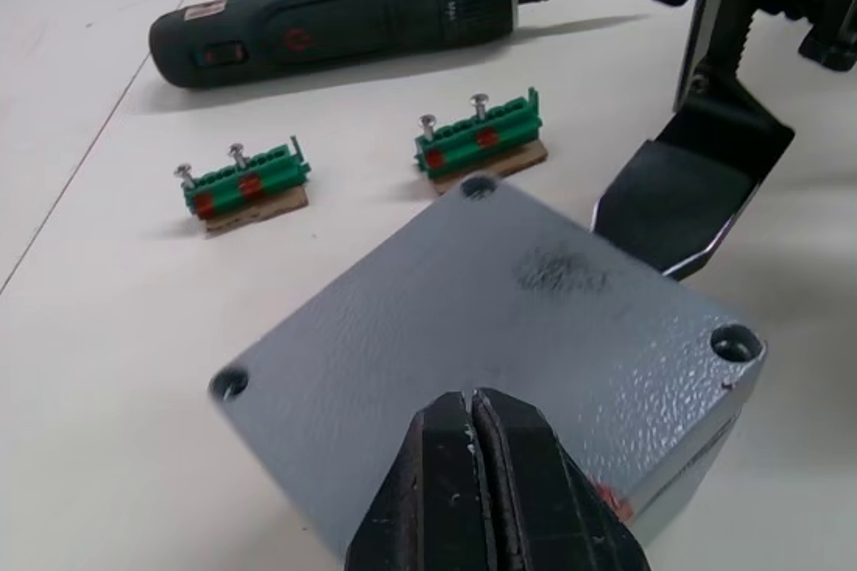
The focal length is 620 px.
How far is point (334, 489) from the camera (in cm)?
10.7
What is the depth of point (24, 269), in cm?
25.5
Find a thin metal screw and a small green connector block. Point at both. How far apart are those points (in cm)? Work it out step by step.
Thin metal screw: at (183, 170), depth ≈ 22.8 cm
Small green connector block: at (511, 124), depth ≈ 22.3 cm
Difference across the image ≈ 12.3 cm
Depth difference = 22.8 - 22.3 = 0.5 cm
Straight-line distance = √(difference across the image² + depth difference²) = √(12.3² + 0.5²) = 12.3 cm
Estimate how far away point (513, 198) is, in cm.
13.8
